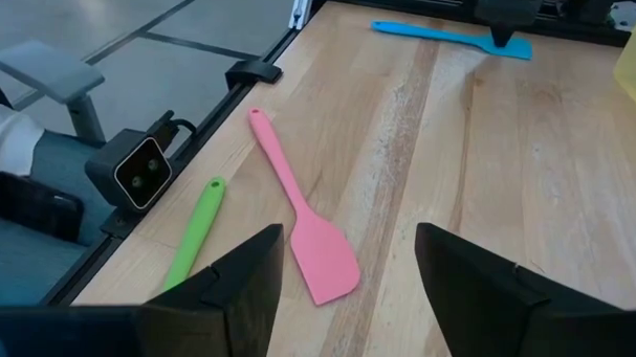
depth from camera for the surface at [123, 282]
Roughly is fine.
Answer:
228 mm.
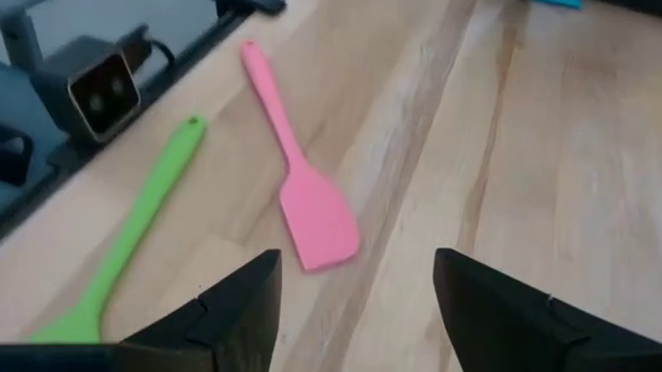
depth from camera for the surface at [656, 39]
Roughly is fine.
Answer:
423 mm.
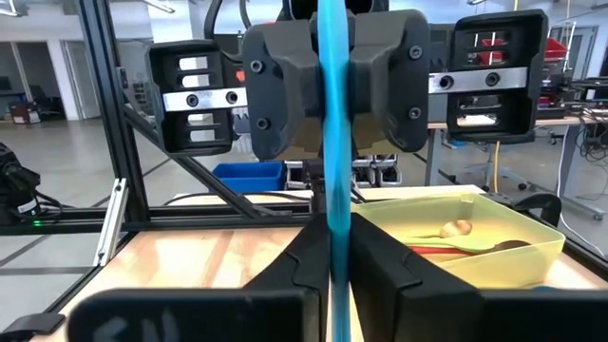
depth from camera for the surface at [114, 105]
Roughly is fine.
Answer:
507 mm.
